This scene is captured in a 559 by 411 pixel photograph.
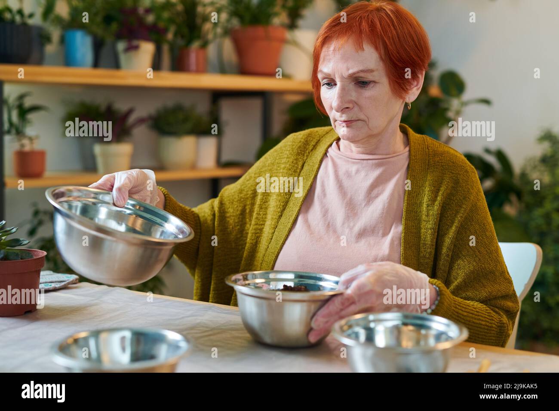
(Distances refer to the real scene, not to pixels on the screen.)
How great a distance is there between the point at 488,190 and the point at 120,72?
1885mm

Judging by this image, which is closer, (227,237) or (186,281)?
(227,237)

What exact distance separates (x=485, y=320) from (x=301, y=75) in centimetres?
218

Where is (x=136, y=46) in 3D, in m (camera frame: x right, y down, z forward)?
(-0.57, -0.63, 2.48)

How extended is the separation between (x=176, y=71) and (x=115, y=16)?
43 cm

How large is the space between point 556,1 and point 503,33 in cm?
29

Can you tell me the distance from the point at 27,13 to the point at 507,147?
239cm

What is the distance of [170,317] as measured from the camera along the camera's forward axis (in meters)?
1.21

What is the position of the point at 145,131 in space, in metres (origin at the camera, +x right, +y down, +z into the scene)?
(-0.63, -0.35, 2.92)

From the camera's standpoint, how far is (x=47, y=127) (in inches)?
102

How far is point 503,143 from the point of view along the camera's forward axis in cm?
330

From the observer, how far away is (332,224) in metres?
1.52

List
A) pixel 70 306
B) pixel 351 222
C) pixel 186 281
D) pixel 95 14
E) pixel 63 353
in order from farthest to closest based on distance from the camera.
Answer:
pixel 186 281 > pixel 95 14 > pixel 351 222 > pixel 70 306 > pixel 63 353

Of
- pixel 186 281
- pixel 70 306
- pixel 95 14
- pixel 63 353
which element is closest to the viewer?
pixel 63 353

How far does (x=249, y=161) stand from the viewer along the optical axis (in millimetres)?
3213

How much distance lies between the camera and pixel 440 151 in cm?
152

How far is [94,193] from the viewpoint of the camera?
50.6 inches

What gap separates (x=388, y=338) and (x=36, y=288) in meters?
0.70

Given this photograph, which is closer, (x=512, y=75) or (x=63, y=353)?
(x=63, y=353)

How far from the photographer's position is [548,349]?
3.03 m

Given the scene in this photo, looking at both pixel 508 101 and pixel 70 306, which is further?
pixel 508 101

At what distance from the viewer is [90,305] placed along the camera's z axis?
128 cm
